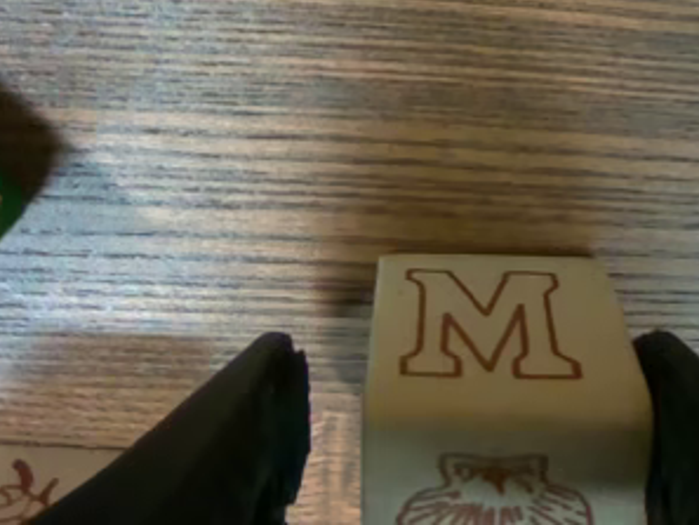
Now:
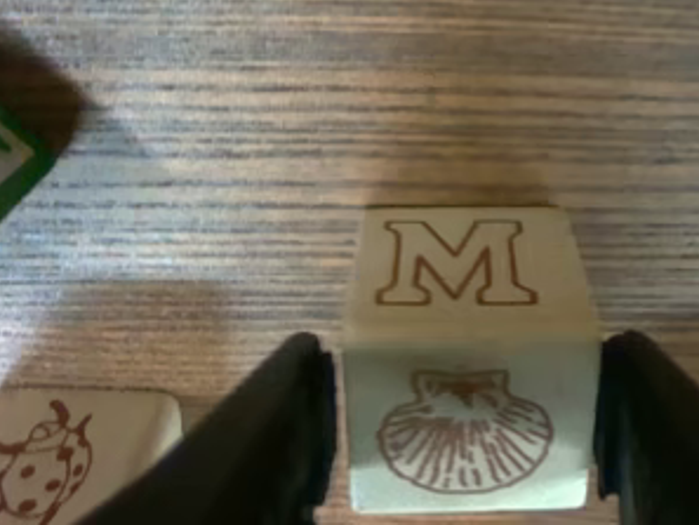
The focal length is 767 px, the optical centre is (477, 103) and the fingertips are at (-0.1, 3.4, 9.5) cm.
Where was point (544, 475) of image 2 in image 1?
out of view
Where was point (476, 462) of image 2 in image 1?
out of view
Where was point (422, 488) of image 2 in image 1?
out of view
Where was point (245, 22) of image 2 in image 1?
[241, 63]
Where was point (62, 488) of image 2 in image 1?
out of view
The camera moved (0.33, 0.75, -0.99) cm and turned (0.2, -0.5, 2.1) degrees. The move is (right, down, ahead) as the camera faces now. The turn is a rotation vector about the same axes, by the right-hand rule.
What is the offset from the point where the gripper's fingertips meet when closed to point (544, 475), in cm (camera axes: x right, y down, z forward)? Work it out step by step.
Same point in image 1: out of view, so can't triangulate
Estimated depth ≈ 9.6 cm
Right of the camera = (x − centre x) × depth ÷ focal length = (544 − 477) × 9.6 ÷ 767 = 0.8 cm
Down from the camera = (y − centre y) × depth ÷ focal length = (475 − 103) × 9.6 ÷ 767 = 4.7 cm
Offset = (right, down, depth) − fingertips = (0.8, 4.7, 9.6) − (-0.1, 3.4, 9.5) = (0.9, 1.3, 0.1) cm
Between the fingers? maybe
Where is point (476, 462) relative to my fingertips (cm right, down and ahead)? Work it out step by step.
Same point in image 1: out of view, so can't triangulate
Estimated depth ≈ 9.4 cm
Right of the camera = (x − centre x) × depth ÷ focal length = (476 − 477) × 9.4 ÷ 767 = 0.0 cm
Down from the camera = (y − centre y) × depth ÷ focal length = (462 − 103) × 9.4 ÷ 767 = 4.4 cm
Offset = (right, down, depth) − fingertips = (0.0, 4.4, 9.4) − (-0.1, 3.4, 9.5) = (0.1, 1.0, -0.1) cm
Between the fingers? yes
